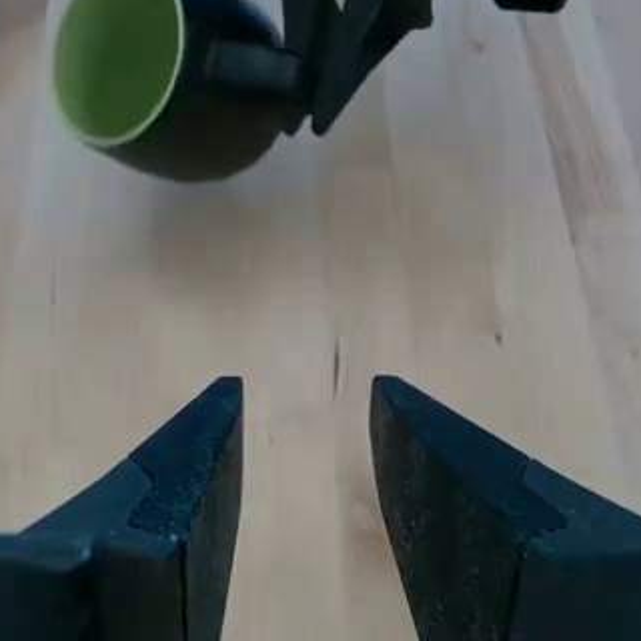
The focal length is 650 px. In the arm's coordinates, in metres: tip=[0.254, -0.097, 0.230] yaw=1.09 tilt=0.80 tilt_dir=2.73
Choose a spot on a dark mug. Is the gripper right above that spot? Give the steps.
Dark mug: at (179, 81)
Going straight down, the gripper lands at: (299, 534)
Offset right in the image ≈ -0.043 m
Offset up in the image ≈ 0.158 m
Image right, in the arm's axes = (cos(yaw), sin(yaw)) = (cos(1.09), sin(1.09)) = (0.462, 0.887)
Image up, in the arm's axes = (-sin(yaw), cos(yaw)) = (-0.887, 0.462)
Move = offset right × image right + offset up × image up = -0.043 × (0.462, 0.887) + 0.158 × (-0.887, 0.462) = (-0.160, 0.035) m
Goal = tip + move = (0.254, -0.097) + (-0.160, 0.035) = (0.094, -0.062) m
Length of the move = √((-0.160)² + 0.035²) = 0.164 m
Lined up (within 0.02 m)? 0.164 ≥ 0.02, so no
